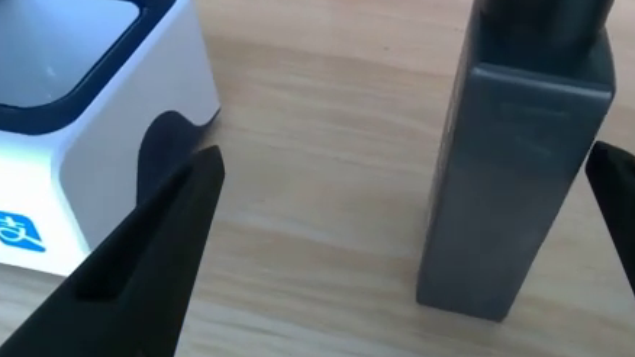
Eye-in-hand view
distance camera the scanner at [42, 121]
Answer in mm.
158
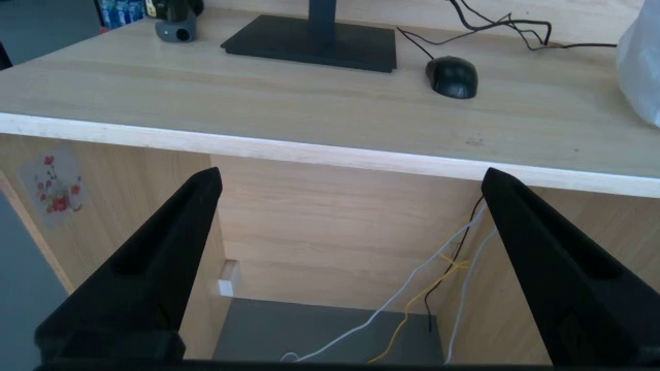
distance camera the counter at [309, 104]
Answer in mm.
321
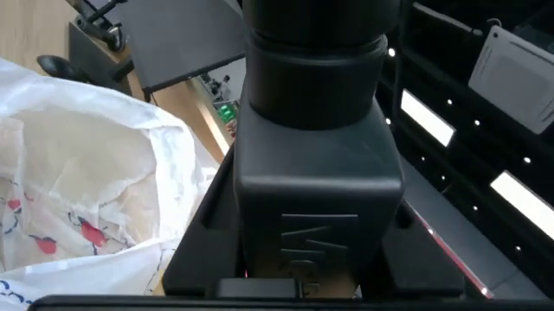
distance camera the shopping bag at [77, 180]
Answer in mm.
377
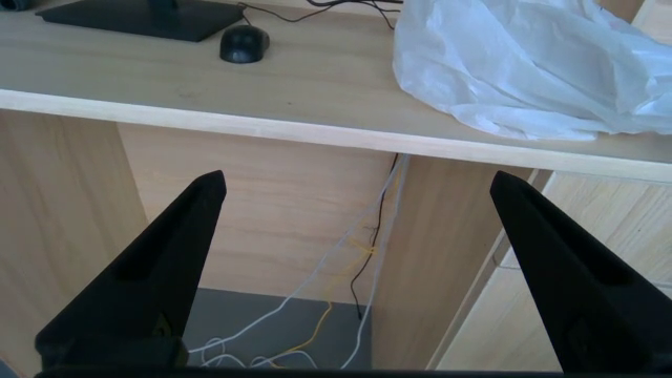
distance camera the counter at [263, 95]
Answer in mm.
325
